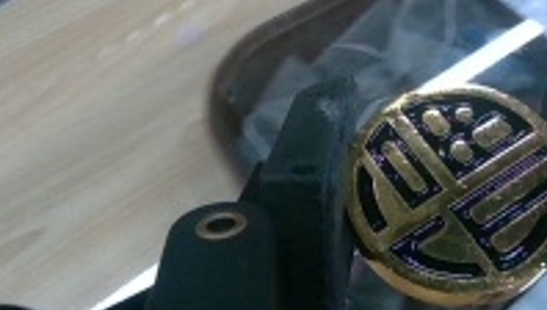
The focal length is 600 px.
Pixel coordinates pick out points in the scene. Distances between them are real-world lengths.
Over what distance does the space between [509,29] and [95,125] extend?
191 millimetres

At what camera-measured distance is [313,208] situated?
7.5 cm

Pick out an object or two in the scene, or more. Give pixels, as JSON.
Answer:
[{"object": "round gold knob", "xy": [457, 192]}]

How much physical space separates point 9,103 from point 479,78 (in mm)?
223

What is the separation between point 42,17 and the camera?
1.135ft

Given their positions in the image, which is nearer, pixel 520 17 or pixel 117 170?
pixel 520 17

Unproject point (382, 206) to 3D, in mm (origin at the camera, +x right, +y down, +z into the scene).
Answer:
(16, 8, 89)

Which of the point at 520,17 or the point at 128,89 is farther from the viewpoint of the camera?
the point at 128,89

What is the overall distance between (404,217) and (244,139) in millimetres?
121

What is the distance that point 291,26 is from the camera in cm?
22.7

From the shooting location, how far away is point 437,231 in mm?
86

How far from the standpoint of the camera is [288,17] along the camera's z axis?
0.23m

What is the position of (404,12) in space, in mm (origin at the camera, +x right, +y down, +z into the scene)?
(52, -56, 230)

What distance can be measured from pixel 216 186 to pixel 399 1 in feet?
0.36

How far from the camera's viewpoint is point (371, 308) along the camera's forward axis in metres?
0.18

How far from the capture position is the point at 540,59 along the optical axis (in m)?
0.21

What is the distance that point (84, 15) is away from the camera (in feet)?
1.12

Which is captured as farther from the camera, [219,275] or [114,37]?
[114,37]
